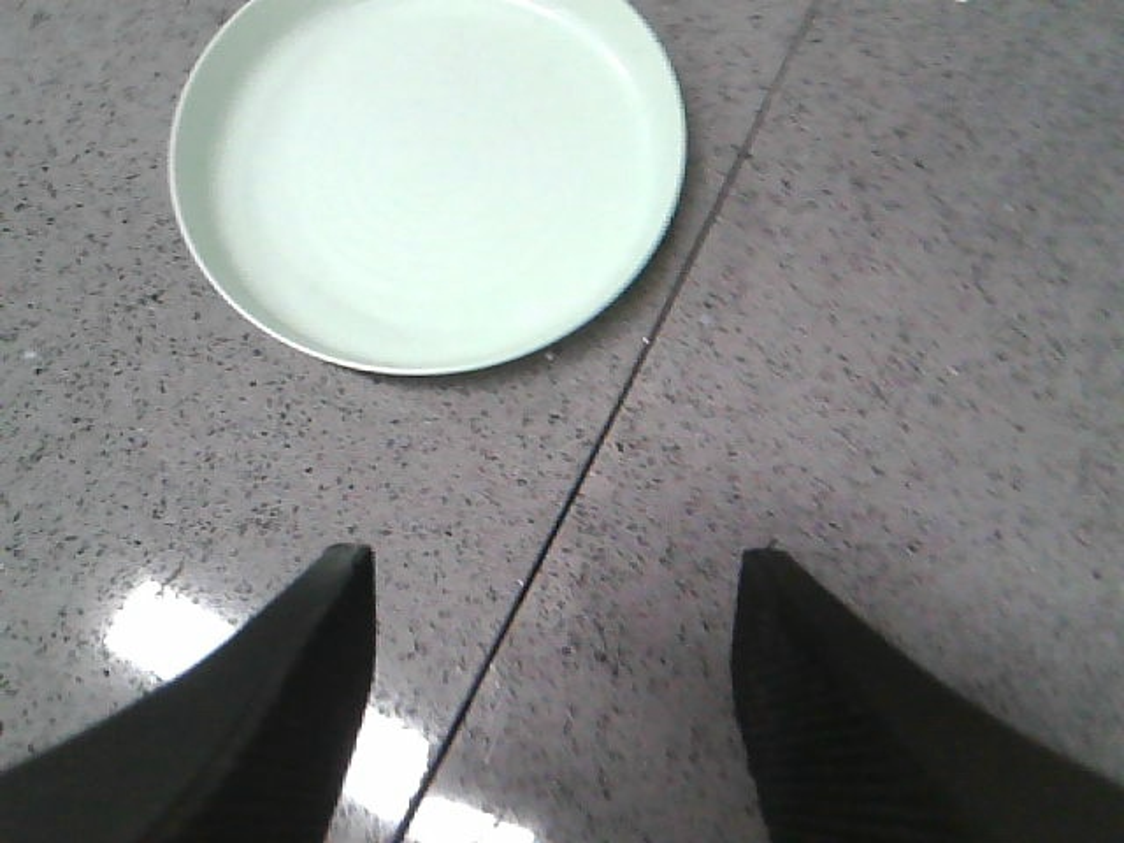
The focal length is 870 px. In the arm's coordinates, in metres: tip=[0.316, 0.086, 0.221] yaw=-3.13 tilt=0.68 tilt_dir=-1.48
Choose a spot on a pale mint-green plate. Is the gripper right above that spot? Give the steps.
Pale mint-green plate: at (424, 185)
Where the gripper would land: (577, 642)
Gap right in the image ≈ -0.060 m
Gap up in the image ≈ 0.168 m
Image right, in the arm's axes = (cos(yaw), sin(yaw)) = (cos(-3.13), sin(-3.13)) = (-1.000, -0.012)
Image up, in the arm's axes = (-sin(yaw), cos(yaw)) = (0.012, -1.000)
Move = gap right · image right + gap up · image up = -0.060 · (-1.000, -0.012) + 0.168 · (0.012, -1.000) = (0.062, -0.167) m
Goal = tip + move = (0.316, 0.086) + (0.062, -0.167) = (0.378, -0.081) m
Length of the move = √(0.062² + (-0.167)²) = 0.178 m
Lined up (within 0.02 m)? 0.178 ≥ 0.02, so no
